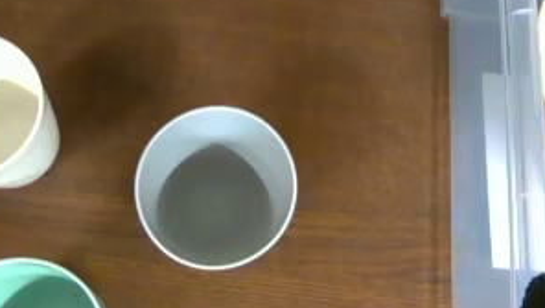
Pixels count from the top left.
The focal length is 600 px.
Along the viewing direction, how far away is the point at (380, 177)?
38.2 cm.
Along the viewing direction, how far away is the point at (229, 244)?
36.2 cm.
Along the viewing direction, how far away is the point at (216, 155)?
36.2 cm.
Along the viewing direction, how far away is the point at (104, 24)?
38.7 cm.
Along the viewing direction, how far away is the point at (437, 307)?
36.8 cm.
